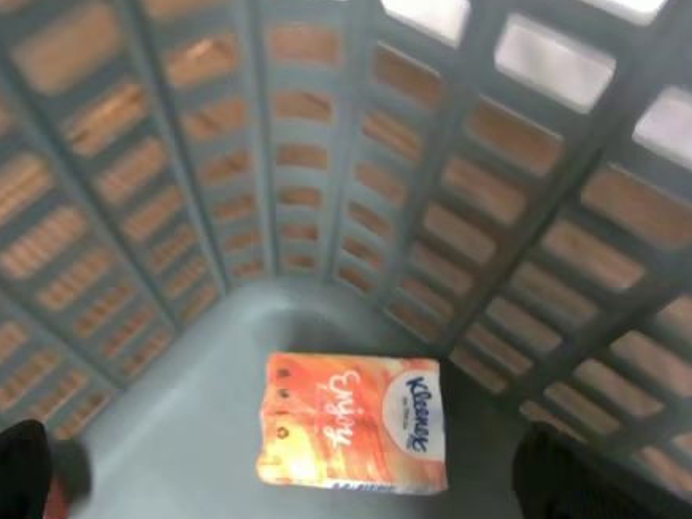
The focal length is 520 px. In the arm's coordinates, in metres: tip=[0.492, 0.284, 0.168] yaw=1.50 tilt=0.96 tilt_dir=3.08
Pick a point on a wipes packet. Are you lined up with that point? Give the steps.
Wipes packet: pixel (351, 405)
Where the gripper would land, going straight down: (283, 508)
Gap right in the picture ≈ 0.027 m
Gap up in the picture ≈ 0.037 m
Picture right, in the arm's axes = (cos(yaw), sin(yaw)) = (cos(1.50), sin(1.50)) = (0.071, 0.997)
Picture up, in the arm's axes = (-sin(yaw), cos(yaw)) = (-0.997, 0.071)
Move = gap right × picture right + gap up × picture up = 0.027 × (0.071, 0.997) + 0.037 × (-0.997, 0.071) = (-0.035, 0.030) m
New position = tip + move = (0.492, 0.284) + (-0.035, 0.030) = (0.457, 0.314) m
Distance to move = √((-0.035)² + 0.030²) = 0.046 m
Lined up (within 0.02 m)? 0.046 ≥ 0.02, so no
